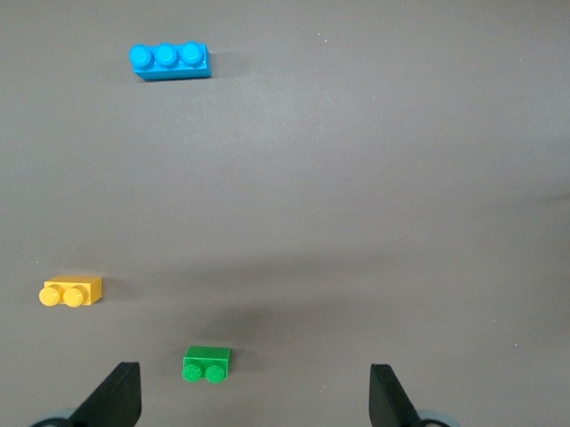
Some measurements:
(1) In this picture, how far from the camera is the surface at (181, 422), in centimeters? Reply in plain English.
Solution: That's 58.6 centimeters.
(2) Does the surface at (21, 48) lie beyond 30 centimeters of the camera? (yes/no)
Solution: Yes.
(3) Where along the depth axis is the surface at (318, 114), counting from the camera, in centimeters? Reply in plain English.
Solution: That's 55.0 centimeters.
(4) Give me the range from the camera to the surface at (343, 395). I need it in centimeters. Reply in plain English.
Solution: The surface at (343, 395) sits about 59.2 centimeters away.
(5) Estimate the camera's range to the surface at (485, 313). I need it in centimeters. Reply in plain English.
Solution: Somewhere near 58.7 centimeters.
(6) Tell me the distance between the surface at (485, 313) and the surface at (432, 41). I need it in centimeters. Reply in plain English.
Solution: It's about 40.6 centimeters.
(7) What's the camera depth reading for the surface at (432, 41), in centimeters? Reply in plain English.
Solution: About 54.6 centimeters.
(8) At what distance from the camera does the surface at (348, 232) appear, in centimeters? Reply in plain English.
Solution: Somewhere near 56.7 centimeters.
